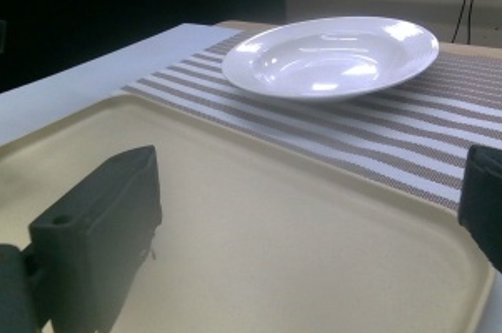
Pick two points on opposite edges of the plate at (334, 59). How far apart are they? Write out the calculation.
True size ≈ 20.2 cm
Opposite edges: (222, 69), (438, 49)
Size in pixels = √((438 − 222)² + (69 − 49)²) = 217 px
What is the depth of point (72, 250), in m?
0.061
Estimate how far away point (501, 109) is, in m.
0.296
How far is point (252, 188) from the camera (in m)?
0.247
